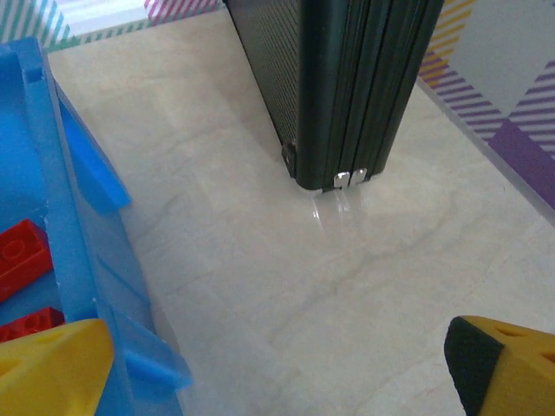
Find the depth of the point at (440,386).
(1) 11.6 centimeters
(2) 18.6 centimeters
(2)
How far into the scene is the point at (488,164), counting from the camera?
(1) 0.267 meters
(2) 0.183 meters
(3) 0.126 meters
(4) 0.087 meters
(1)
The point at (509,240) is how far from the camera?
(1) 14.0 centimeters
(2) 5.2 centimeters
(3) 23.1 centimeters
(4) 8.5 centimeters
(3)
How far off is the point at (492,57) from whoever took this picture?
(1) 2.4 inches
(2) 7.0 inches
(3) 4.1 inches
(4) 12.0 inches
(4)
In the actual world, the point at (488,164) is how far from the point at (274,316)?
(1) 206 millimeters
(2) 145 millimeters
(1)
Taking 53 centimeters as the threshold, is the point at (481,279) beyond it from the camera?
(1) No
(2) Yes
(1)
